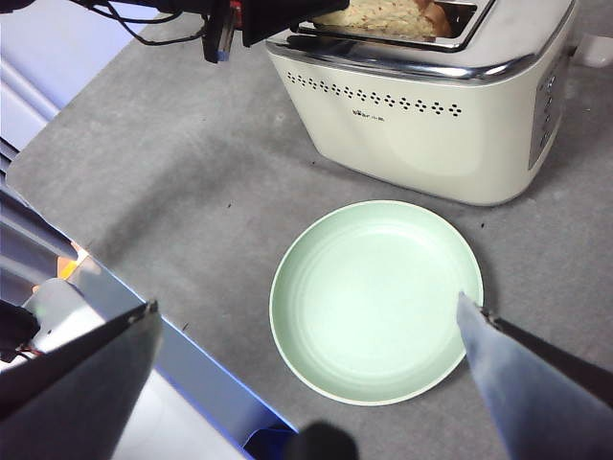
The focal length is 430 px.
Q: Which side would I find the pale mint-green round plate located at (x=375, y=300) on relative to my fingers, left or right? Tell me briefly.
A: right
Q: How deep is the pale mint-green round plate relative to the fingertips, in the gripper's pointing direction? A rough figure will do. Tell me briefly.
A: 25 cm in the pointing direction.
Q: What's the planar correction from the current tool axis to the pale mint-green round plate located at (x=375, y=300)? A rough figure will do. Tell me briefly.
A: You'd move 6 cm to the right and 14 cm down.
